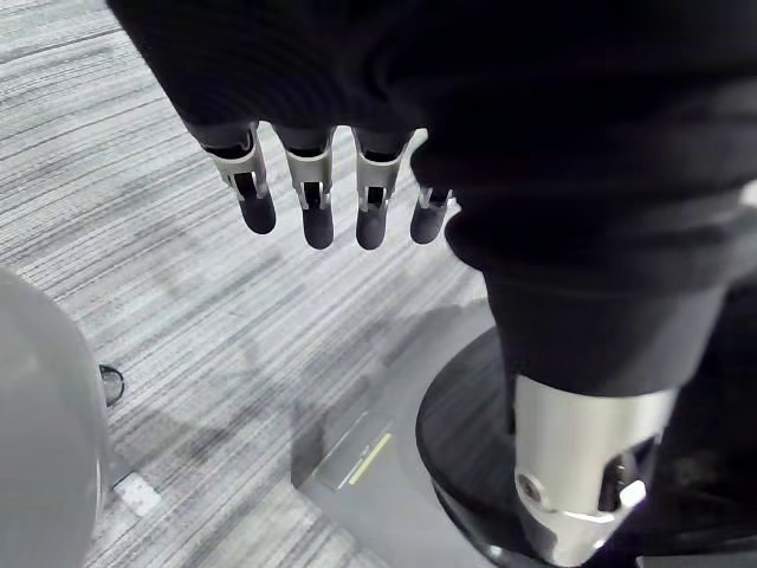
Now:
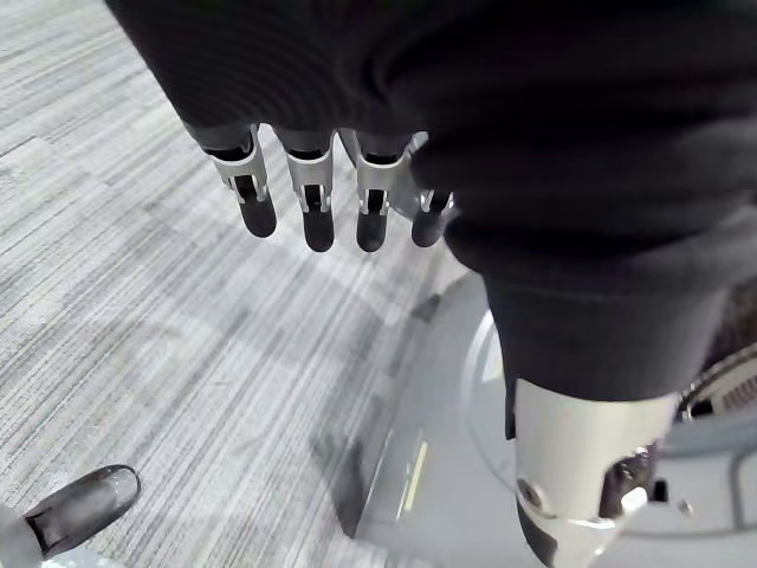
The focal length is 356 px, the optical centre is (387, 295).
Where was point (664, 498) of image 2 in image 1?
hidden
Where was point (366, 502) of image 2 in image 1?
[320, 463]
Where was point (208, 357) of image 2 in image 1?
[230, 286]
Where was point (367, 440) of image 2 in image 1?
[341, 412]
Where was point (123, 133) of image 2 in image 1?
hidden
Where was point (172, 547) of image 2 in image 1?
[143, 434]
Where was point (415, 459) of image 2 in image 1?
[375, 445]
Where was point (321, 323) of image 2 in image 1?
[338, 292]
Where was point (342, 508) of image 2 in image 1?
[298, 460]
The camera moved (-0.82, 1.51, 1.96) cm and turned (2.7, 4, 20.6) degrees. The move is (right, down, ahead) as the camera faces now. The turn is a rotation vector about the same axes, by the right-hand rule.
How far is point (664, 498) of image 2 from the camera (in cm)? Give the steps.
Match in image 1: hidden, so can't triangulate
Depth by eye ≈ 22.3 cm
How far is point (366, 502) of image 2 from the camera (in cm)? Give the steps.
Match in image 1: (320, 463)
Lens distortion: small
With the camera's turn undone = (320, 463) rotated by (-2.7, -4, -20.6) degrees = (362, 503)
Shift in x = 362 - 366 = -4 px, too small to triangulate
Depth by eye ≈ 56.8 cm
